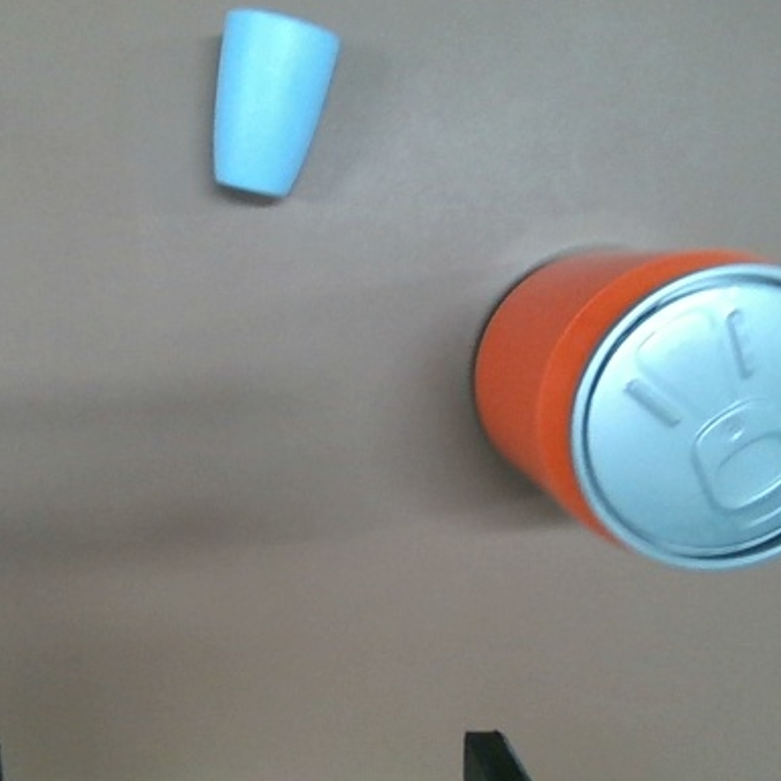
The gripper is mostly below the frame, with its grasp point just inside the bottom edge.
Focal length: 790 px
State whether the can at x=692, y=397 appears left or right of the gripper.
right
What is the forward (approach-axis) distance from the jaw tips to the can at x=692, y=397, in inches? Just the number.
10.2
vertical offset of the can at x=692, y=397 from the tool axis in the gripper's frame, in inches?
up: 2.5
